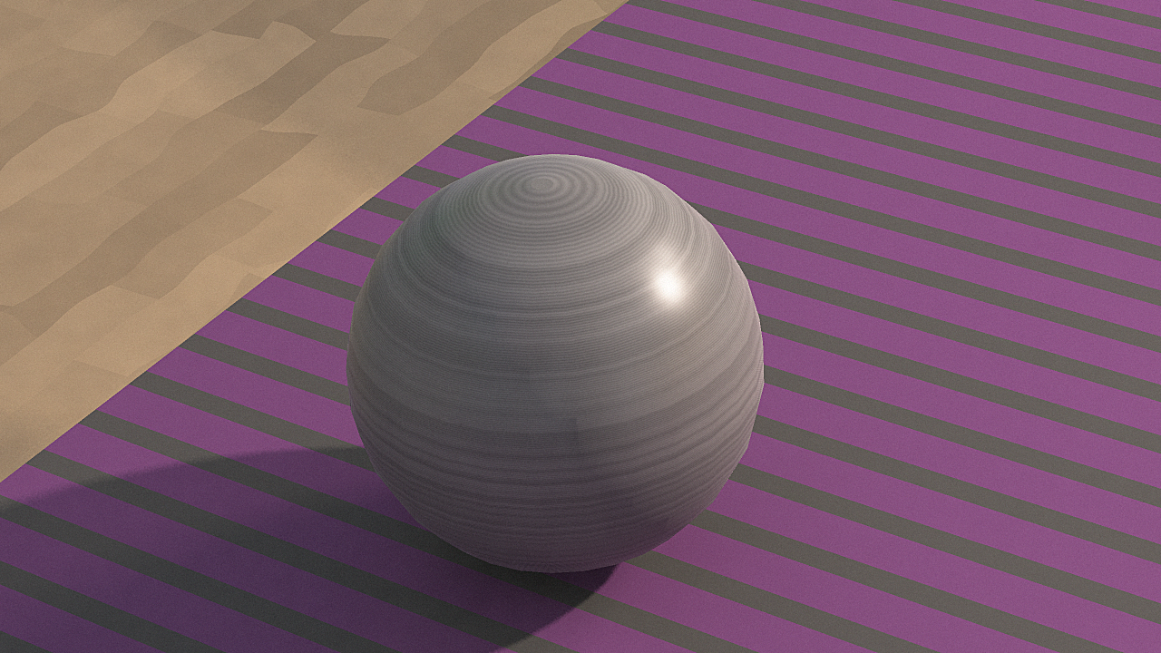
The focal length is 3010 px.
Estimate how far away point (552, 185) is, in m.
0.463
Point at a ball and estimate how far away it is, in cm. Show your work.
Position in the image: (555, 364)
Edge pixels: (462, 550), (649, 177)
Apparent size = √((649 − 462)² + (550 − 177)²) = 417 px
True size ≈ 6.5 cm
Depth = focal length × true size / apparent size = 3010 × 6.5 / 417 = 46.9 cm
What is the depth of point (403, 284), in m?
0.462
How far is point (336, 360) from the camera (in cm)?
54.7
